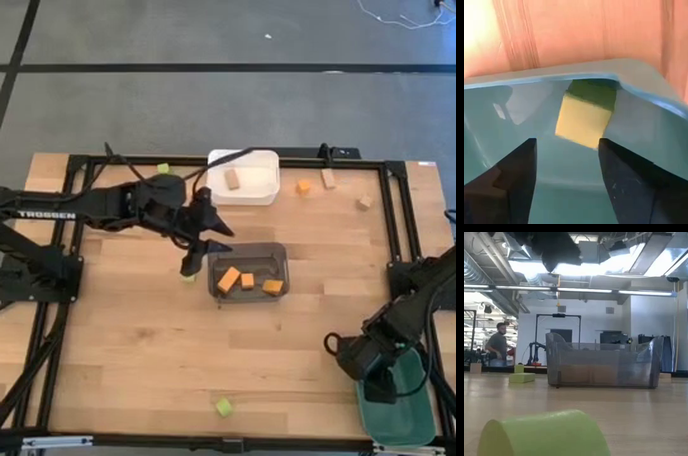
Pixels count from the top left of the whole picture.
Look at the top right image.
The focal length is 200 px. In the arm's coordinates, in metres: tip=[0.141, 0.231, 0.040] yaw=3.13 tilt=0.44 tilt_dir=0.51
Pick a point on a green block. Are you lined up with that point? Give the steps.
Green block: pixel (584, 121)
Going straight down, the gripper lands at: (580, 129)
Error right in the image ≈ 0.002 m
Error up in the image ≈ 0.005 m
Image right, in the arm's axes = (cos(yaw), sin(yaw)) = (cos(3.13), sin(3.13)) = (-1.000, 0.012)
Image up, in the arm's axes = (-sin(yaw), cos(yaw)) = (-0.012, -1.000)
Move = error right × image right + error up × image up = 0.002 × (-1.000, 0.012) + 0.005 × (-0.012, -1.000) = (-0.002, -0.005) m
New position = tip + move = (0.141, 0.231) + (-0.002, -0.005) = (0.139, 0.226) m
Distance to move = √((-0.002)² + (-0.005)²) = 0.005 m
Lined up (within 0.02 m)? 0.005 < 0.02, so yes
